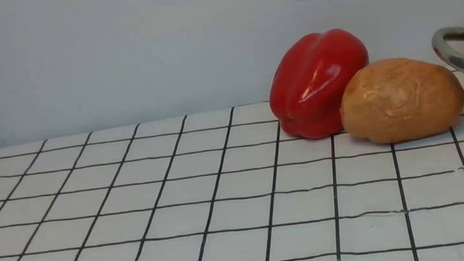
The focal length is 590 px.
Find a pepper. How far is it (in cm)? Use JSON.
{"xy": [322, 61], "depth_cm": 45.3}
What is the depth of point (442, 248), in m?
0.358
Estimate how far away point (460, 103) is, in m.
0.435
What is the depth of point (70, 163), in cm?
53.3
